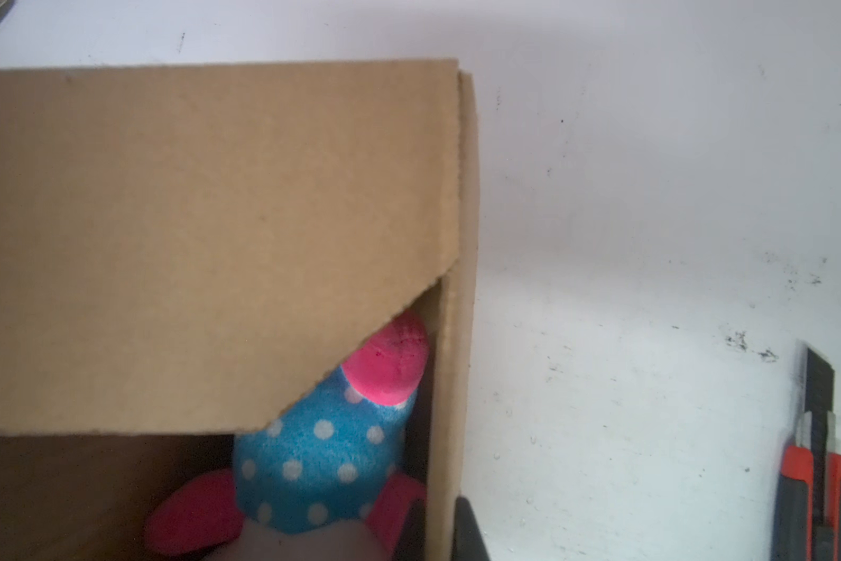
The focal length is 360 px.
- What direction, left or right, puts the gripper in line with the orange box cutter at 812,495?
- right
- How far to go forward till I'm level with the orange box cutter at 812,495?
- about 2.9 inches
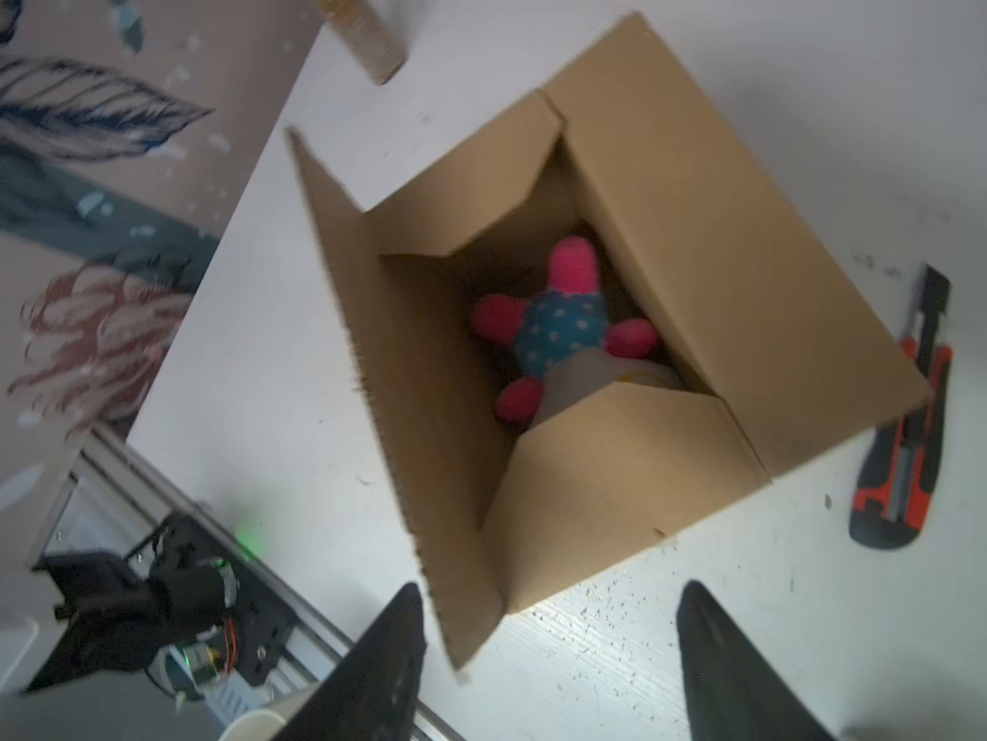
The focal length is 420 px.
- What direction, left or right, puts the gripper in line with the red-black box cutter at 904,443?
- right
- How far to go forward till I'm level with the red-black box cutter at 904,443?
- about 6.5 inches
